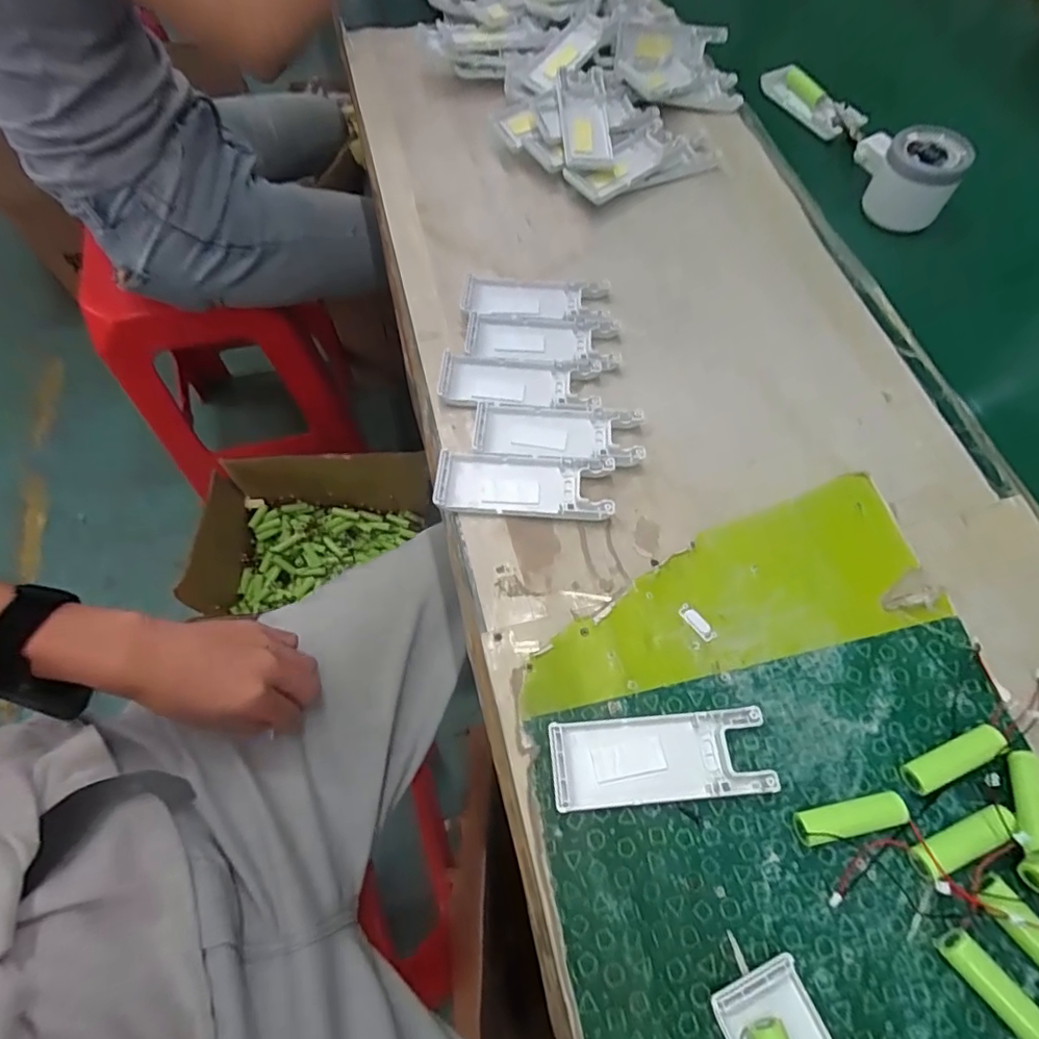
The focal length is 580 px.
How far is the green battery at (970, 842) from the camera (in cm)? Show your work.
Edge pixels: (918, 867), (1013, 815)
True size ≈ 4.9 cm
Size in the image = √((1013 − 918)² + (867 − 815)²) = 108 px
Depth = focal length × true size / size in the image = 580 × 4.9 / 108 = 26.3 cm
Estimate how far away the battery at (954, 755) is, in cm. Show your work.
Edge pixels: (909, 783), (1002, 734)
True size ≈ 5.0 cm
Size in the image = √((1002 − 909)² + (783 − 734)²) = 105 px
Depth = focal length × true size / size in the image = 580 × 5.0 / 105 = 27.6 cm
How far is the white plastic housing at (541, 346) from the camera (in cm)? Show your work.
Edge pixels: (464, 347), (616, 355)
True size ≈ 10.7 cm
Size in the image = √((616 − 464)² + (355 − 347)²) = 152 px
Depth = focal length × true size / size in the image = 580 × 10.7 / 152 = 40.8 cm
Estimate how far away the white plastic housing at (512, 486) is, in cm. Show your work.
Edge pixels: (434, 485), (615, 504)
True size ≈ 11.0 cm
Size in the image = √((615 − 434)² + (504 − 485)²) = 182 px
Depth = focal length × true size / size in the image = 580 × 11.0 / 182 = 35.1 cm
